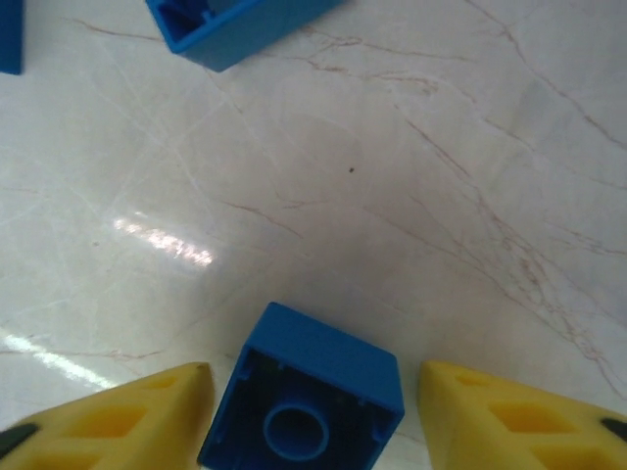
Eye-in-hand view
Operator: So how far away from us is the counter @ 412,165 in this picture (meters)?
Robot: Estimated at 0.081 meters.
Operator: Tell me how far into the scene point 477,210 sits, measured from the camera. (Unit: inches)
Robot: Close to 3.2 inches.
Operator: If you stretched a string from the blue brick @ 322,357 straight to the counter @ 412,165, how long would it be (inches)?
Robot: roughly 1.7 inches
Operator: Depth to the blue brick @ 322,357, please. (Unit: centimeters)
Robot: I'd say 7.7 centimeters.
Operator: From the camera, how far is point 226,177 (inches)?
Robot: About 3.4 inches from the camera.
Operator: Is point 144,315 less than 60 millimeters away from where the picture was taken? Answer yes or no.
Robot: no
